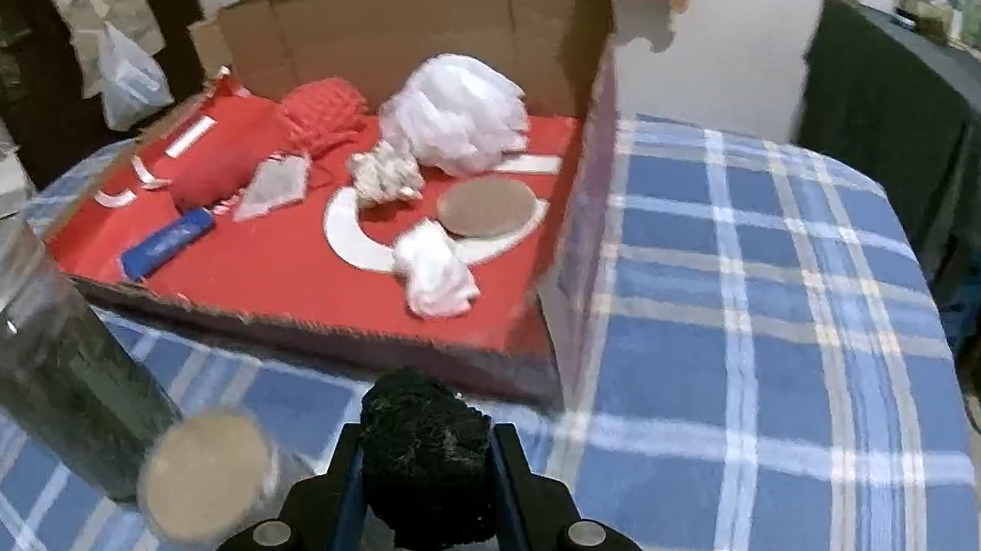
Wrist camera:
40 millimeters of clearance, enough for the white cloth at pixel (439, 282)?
yes

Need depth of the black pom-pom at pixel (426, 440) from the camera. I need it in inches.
approx. 4 inches

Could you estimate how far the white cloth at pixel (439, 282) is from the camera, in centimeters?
approx. 21 centimeters

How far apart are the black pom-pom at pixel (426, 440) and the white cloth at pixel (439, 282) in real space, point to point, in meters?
approx. 0.11 meters

